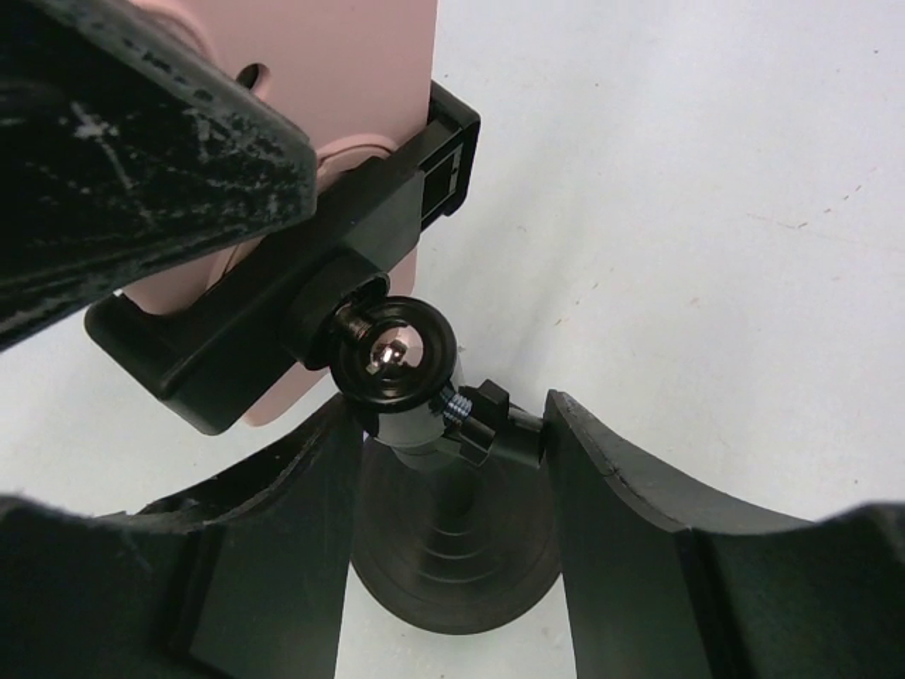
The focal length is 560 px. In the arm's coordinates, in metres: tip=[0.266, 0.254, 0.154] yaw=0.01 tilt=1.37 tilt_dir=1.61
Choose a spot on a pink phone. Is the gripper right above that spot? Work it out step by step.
Pink phone: at (341, 67)
Going straight down, the gripper lands at: (454, 406)
Error right in the picture ~ -0.012 m
Error up in the picture ~ 0.039 m
Picture right, in the arm's axes = (cos(yaw), sin(yaw)) = (cos(0.01), sin(0.01)) = (1.000, 0.010)
Picture up, in the arm's axes = (-sin(yaw), cos(yaw)) = (-0.010, 1.000)
Move = error right * picture right + error up * picture up = -0.012 * (1.000, 0.010) + 0.039 * (-0.010, 1.000) = (-0.012, 0.039) m
Goal = tip + move = (0.266, 0.254) + (-0.012, 0.039) = (0.254, 0.293) m
Distance to move = sqrt((-0.012)**2 + 0.039**2) = 0.041 m
Lined up (within 0.02 m)? 0.041 >= 0.02, so no
